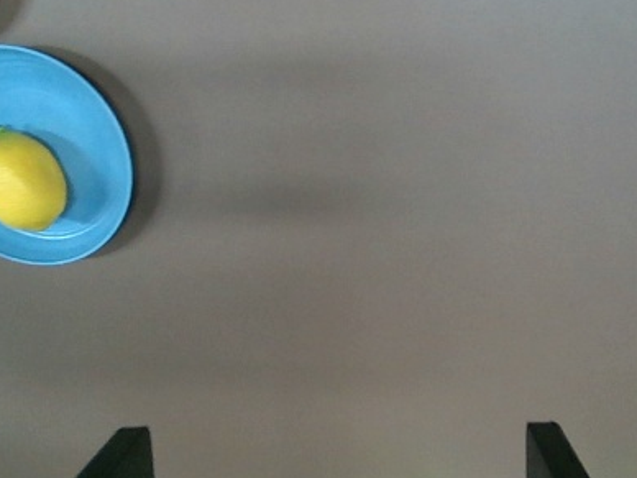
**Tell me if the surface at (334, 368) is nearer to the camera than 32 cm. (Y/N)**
N

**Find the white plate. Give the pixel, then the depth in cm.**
This image doesn't seem to have a white plate in it.

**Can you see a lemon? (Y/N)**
Y

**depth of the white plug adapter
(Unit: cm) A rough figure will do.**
I can't tell, because I don't see any white plug adapter.

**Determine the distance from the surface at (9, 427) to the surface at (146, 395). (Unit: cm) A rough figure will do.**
17 cm

